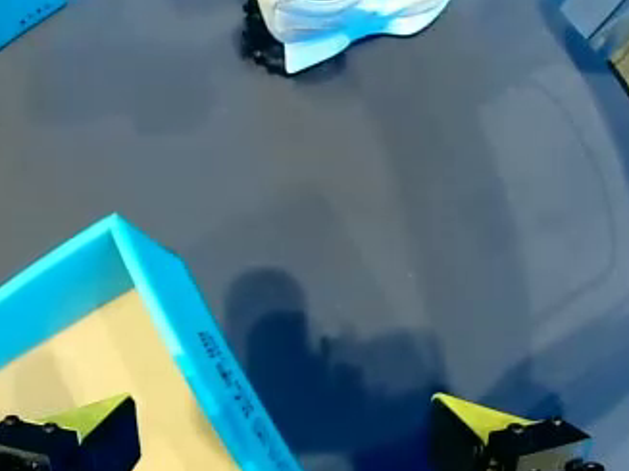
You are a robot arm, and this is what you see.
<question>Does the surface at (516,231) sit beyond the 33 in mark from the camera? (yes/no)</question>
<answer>no</answer>
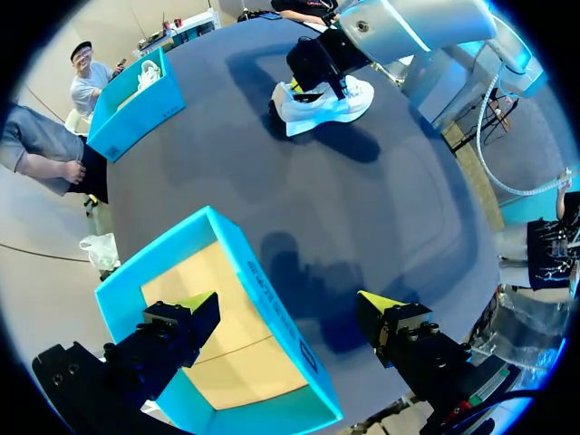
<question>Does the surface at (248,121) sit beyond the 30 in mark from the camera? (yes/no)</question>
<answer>no</answer>
